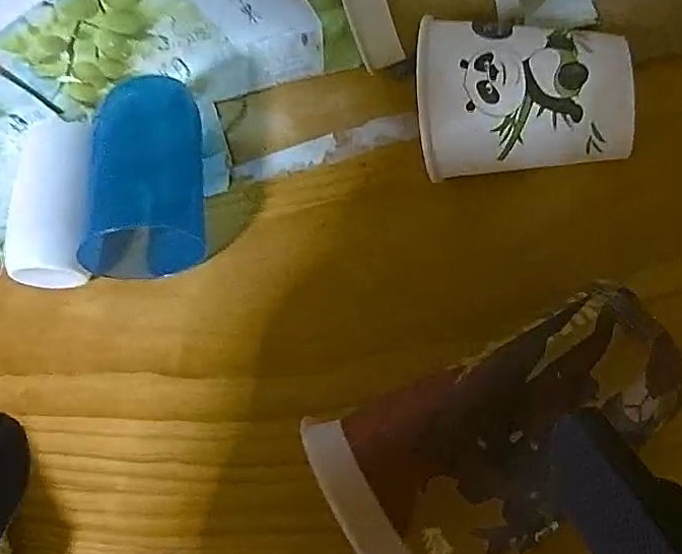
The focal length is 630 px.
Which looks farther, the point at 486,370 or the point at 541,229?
the point at 541,229

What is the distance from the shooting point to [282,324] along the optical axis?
0.963 feet

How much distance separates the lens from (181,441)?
293mm

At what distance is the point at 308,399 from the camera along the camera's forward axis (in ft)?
0.901

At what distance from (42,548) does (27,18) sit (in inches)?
12.32

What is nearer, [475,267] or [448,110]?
[448,110]

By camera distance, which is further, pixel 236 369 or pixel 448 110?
pixel 236 369

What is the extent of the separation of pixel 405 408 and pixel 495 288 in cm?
9.1

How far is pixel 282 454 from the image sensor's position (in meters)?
0.270

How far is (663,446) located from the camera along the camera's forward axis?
0.208 metres

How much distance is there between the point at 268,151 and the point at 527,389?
20.9 centimetres

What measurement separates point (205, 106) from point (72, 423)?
205 millimetres

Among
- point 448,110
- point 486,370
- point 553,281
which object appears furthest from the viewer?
point 553,281

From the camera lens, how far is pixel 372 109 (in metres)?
0.316

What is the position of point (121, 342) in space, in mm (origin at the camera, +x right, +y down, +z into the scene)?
(-120, 37, 330)

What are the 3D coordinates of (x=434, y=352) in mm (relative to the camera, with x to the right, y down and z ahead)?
(39, 32, 259)

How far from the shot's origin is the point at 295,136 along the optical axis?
331mm

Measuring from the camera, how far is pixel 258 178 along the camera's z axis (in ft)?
1.085

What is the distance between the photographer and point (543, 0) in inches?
11.21

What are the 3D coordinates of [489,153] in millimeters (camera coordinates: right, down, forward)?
(58, -47, 237)

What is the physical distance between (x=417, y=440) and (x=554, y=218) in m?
0.129

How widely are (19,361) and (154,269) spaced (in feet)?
0.396

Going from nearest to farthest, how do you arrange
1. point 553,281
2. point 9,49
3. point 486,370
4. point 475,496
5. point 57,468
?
point 475,496 < point 486,370 < point 553,281 < point 57,468 < point 9,49
